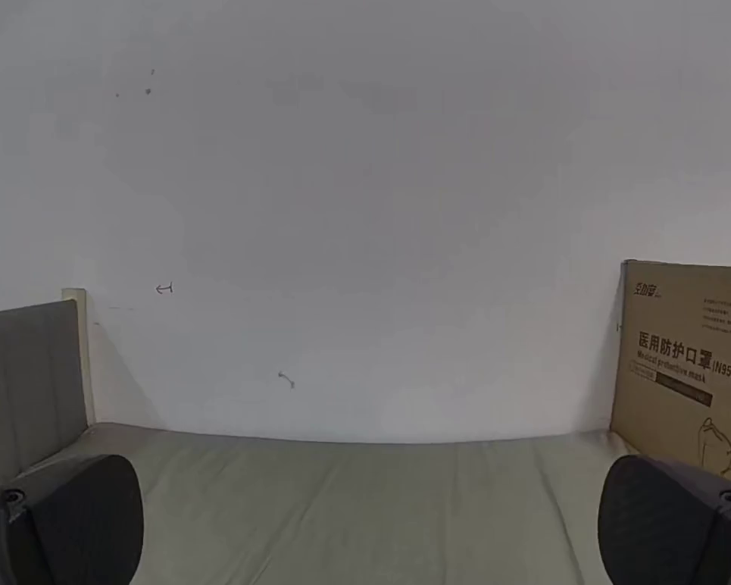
Is the gap between the camera and point 196,8 smaller than 0.7 m?

Nope

How far does point 448,497 lie from the point of view of this shot in m? Digits only.

0.816

What's the spatial distance between point 243,452 and point 176,569 in m? Digits only.

0.452

Checking: how far is point 28,6 from my camera right now in m? Digits only.

0.957

Nearer to camera: point 487,14, or point 176,569?

point 176,569

Camera distance of point 243,452 in m? Digits only.

0.996

Please tell me the depth of point 449,405 as seen from the camera. Use m. Digits only.

1.104

Distance, point 28,6 to point 449,405 in m? Digits only.

1.889

